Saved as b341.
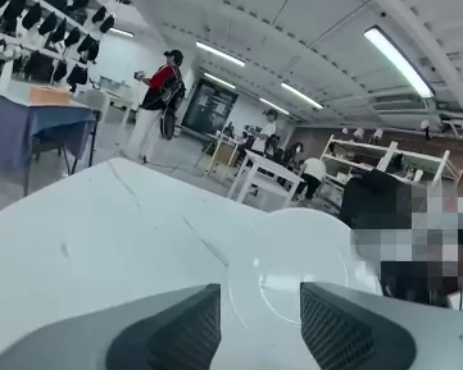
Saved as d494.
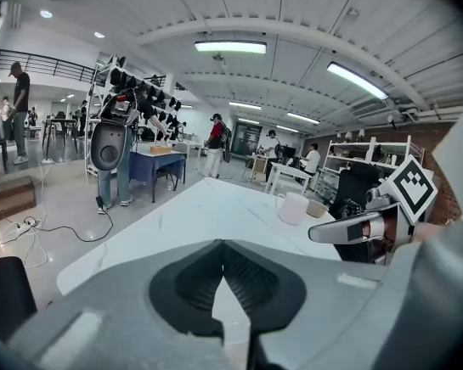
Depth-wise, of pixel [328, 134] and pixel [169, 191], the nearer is pixel [169, 191].
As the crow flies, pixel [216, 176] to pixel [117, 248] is 3.03 metres.
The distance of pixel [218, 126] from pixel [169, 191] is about 1.72 metres.
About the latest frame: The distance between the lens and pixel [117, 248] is 0.17 metres.
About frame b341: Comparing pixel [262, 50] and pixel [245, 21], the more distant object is pixel [262, 50].
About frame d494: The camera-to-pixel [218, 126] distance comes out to 2.63 metres.
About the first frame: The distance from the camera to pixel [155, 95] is 2.47 metres.
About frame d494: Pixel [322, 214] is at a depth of 0.51 metres.
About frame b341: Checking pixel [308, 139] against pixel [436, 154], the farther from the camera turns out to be pixel [308, 139].
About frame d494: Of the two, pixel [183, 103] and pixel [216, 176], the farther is pixel [183, 103].
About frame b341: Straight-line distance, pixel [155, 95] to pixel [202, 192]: 2.55 metres.
